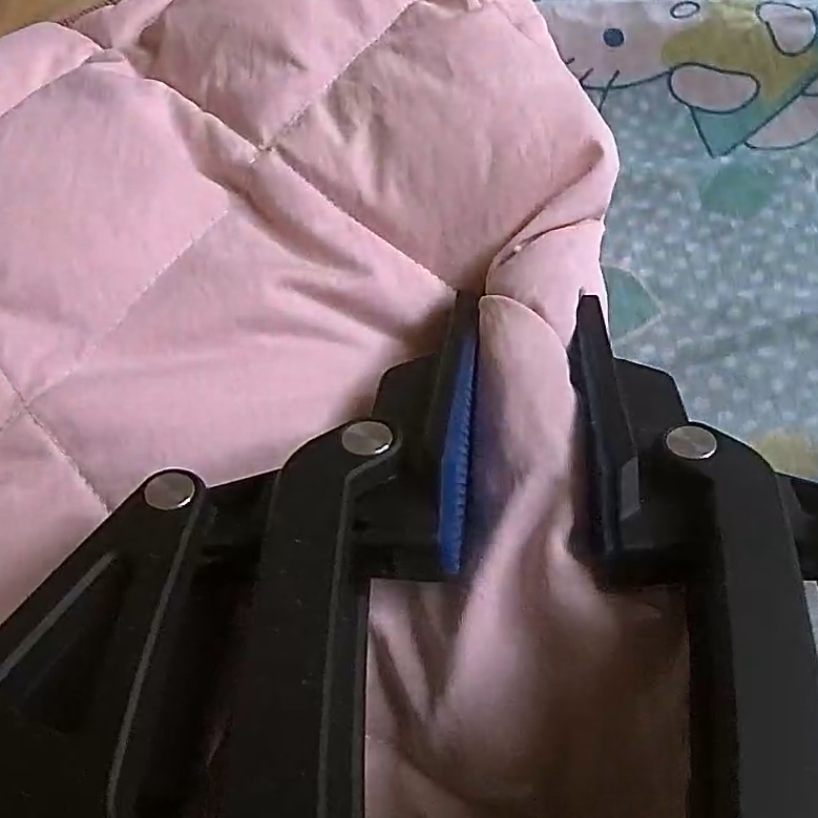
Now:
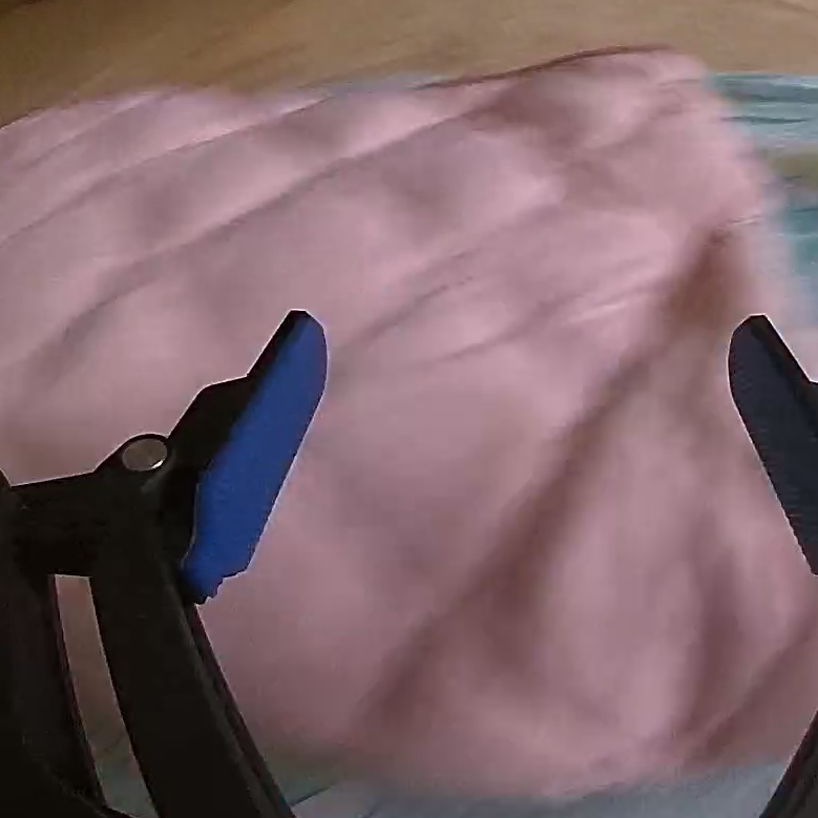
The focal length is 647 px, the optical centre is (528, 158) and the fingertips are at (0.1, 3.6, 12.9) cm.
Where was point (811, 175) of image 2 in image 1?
[726, 54]
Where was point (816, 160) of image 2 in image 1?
[728, 29]
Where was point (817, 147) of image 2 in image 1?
[725, 9]
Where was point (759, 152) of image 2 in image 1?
[634, 27]
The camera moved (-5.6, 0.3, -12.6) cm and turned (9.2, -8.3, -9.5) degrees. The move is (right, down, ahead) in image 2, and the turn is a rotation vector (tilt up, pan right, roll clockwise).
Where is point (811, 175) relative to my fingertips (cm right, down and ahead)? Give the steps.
Match in image 1: (726, 54)
Lens distortion: too large to triangulate
Depth ≈ 32.1 cm
Right of the camera ≈ 15.0 cm
Down from the camera ≈ 0.9 cm
Offset = (right, down, depth) − fingertips = (15.0, 0.9, 32.1) − (0.1, 3.6, 12.9) = (14.9, -2.7, 19.2) cm
Would the fingertips close on that exact spot? no
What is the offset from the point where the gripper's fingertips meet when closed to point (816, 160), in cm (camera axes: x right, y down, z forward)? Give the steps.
Match in image 1: (728, 29)
Lens distortion: too large to triangulate
Depth ≈ 32.3 cm
Right of the camera ≈ 15.4 cm
Down from the camera ≈ 0.1 cm
Offset = (right, down, depth) − fingertips = (15.4, 0.1, 32.3) − (0.1, 3.6, 12.9) = (15.3, -3.5, 19.4) cm
Would the fingertips close on that exact spot? no
